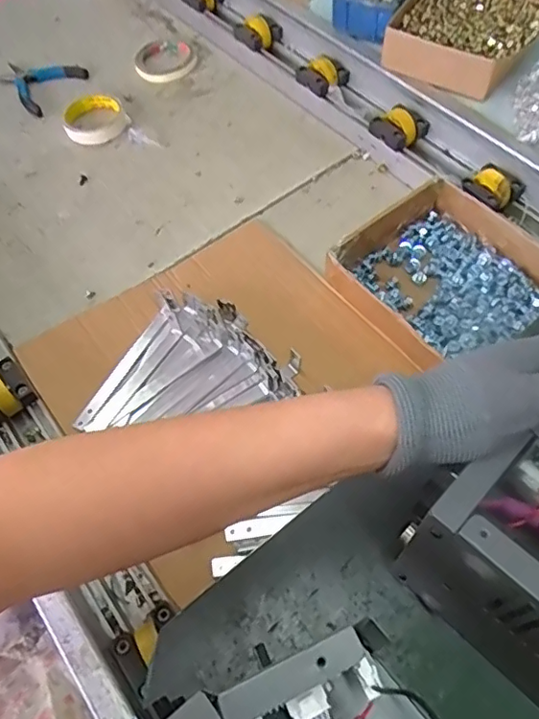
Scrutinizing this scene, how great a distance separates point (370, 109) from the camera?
0.731 meters

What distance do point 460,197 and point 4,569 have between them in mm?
592

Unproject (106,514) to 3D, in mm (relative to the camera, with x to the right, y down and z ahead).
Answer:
(-80, 76, 280)

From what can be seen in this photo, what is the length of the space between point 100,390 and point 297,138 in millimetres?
443

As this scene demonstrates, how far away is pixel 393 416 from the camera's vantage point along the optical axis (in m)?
0.284

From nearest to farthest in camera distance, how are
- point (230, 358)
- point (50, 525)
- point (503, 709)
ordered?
1. point (50, 525)
2. point (503, 709)
3. point (230, 358)

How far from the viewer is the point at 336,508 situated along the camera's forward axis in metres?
0.438

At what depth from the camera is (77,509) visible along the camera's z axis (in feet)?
0.907

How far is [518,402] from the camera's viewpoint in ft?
0.913

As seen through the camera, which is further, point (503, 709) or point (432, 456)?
point (503, 709)

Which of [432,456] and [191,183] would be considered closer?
[432,456]

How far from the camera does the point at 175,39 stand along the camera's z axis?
0.915 meters

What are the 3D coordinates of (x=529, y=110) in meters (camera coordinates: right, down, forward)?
(0.290, -0.278, 0.635)

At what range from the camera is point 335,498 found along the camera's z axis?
44.1 cm

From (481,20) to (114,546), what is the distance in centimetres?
74.6

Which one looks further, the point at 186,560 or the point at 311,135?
the point at 311,135

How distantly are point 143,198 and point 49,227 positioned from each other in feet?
0.401

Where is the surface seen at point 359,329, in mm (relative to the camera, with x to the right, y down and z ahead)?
(99, -33, 631)

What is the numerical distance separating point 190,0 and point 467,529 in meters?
0.937

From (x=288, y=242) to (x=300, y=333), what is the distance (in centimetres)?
12.1

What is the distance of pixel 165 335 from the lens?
24.00 inches

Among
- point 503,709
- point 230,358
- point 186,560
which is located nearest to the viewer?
point 503,709

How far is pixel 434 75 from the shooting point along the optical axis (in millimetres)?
676
